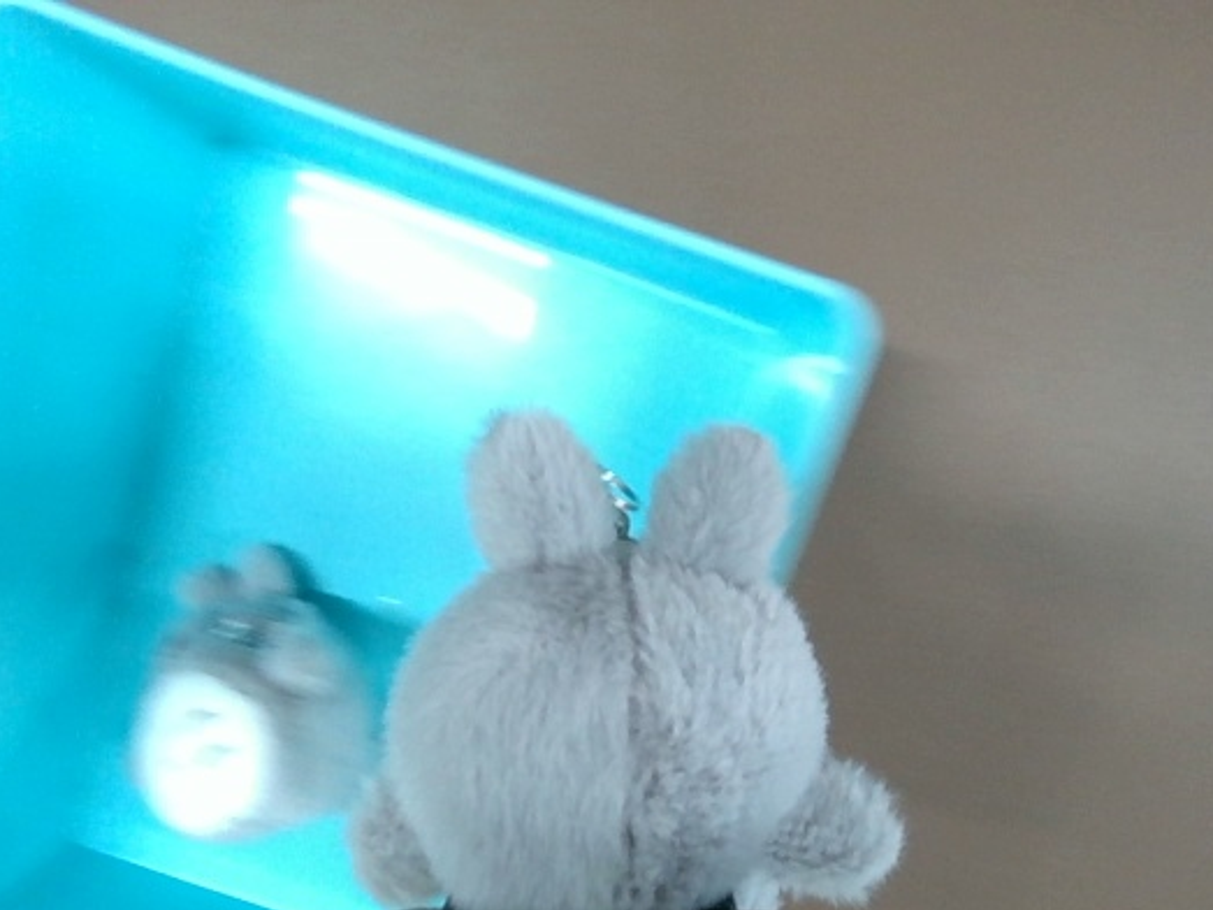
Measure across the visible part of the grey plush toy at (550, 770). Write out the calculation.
Actual span ≈ 7.9 cm
Opposite edges: (353, 836), (822, 681)
Span in the image = √((822 − 353)² + (836 − 681)²) = 494 px
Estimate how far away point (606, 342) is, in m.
0.329
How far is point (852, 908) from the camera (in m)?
0.381
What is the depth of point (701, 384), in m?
0.332
